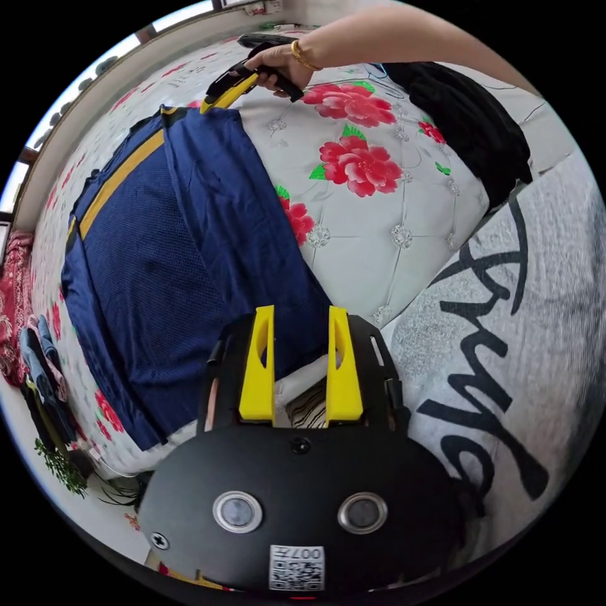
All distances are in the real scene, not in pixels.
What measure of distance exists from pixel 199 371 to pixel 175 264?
0.476 ft

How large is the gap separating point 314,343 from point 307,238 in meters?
0.129

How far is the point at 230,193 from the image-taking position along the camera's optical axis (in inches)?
7.75

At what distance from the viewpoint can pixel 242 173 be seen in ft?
0.643

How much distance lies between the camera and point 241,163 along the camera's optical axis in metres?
0.195

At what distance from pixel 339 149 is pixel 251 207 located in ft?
0.582

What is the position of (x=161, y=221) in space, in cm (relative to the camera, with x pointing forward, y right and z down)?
(19.1, -21.2, -12.6)

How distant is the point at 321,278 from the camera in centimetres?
21.6

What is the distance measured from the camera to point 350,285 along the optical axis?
0.718 ft

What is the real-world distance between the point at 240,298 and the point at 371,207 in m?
0.215

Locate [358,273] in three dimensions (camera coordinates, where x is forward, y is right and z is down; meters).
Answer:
(0.219, 0.067, -0.044)

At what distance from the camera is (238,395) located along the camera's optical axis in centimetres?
6.5

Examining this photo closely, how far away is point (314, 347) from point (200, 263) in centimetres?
17.6

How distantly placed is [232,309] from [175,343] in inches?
3.96

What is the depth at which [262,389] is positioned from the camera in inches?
2.67

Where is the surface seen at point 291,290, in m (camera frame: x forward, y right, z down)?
(0.197, -0.016, -0.020)

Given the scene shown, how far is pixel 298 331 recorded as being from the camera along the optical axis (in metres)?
0.203

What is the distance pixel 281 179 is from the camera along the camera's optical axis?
0.212 m
